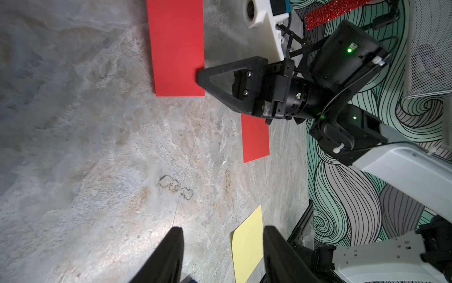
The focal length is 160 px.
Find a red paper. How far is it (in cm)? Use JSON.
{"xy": [176, 22], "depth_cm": 16.7}
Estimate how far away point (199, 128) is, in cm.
24.2
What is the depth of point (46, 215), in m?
0.127
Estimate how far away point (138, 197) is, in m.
0.178
